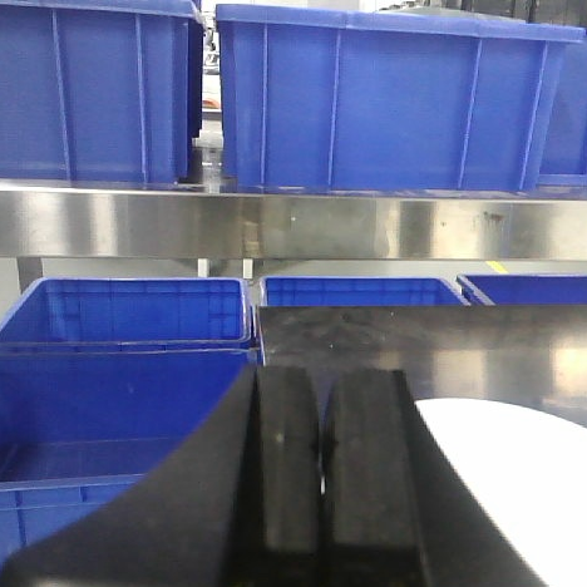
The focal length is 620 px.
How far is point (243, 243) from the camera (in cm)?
55.0
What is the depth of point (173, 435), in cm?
108.6
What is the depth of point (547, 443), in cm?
35.7
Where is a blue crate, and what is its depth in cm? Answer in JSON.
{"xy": [384, 100], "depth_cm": 60.0}
